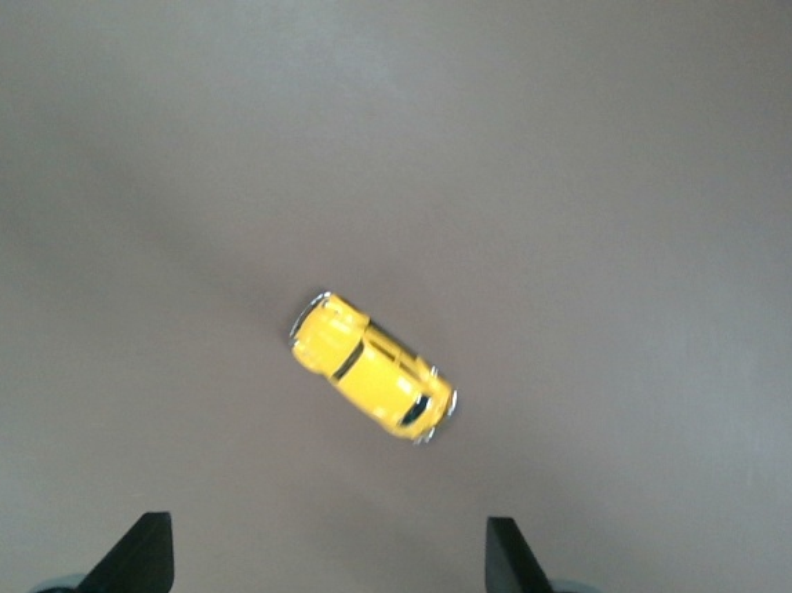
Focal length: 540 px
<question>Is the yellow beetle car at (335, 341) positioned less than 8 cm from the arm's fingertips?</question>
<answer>nope</answer>
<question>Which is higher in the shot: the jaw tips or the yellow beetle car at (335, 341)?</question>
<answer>the yellow beetle car at (335, 341)</answer>
